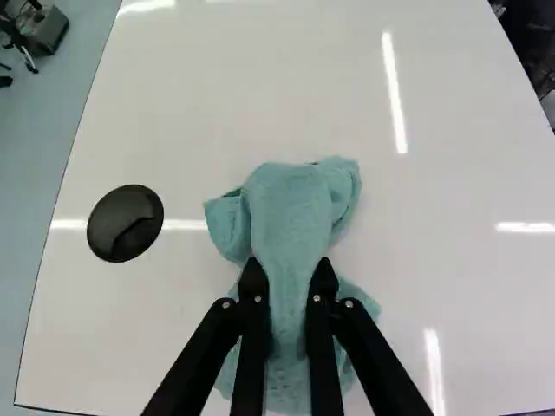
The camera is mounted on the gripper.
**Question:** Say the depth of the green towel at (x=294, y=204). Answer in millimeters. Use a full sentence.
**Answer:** In camera coordinates, the green towel at (x=294, y=204) has a depth of 135 millimeters.

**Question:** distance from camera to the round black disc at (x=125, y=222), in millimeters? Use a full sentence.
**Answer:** Looking through the camera, the round black disc at (x=125, y=222) is about 229 millimeters away.

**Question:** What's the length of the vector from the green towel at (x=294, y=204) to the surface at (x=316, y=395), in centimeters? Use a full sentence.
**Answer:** The 3D distance between the green towel at (x=294, y=204) and the surface at (x=316, y=395) comes to 9.6 centimeters.

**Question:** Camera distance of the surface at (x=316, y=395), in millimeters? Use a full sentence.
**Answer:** The estimated depth of the surface at (x=316, y=395) from the camera is 81 millimeters.

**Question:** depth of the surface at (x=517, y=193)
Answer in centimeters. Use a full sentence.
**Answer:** From where the picture was taken, the surface at (x=517, y=193) is about 21.4 centimeters away.

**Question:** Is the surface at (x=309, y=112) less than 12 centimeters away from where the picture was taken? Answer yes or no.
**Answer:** no

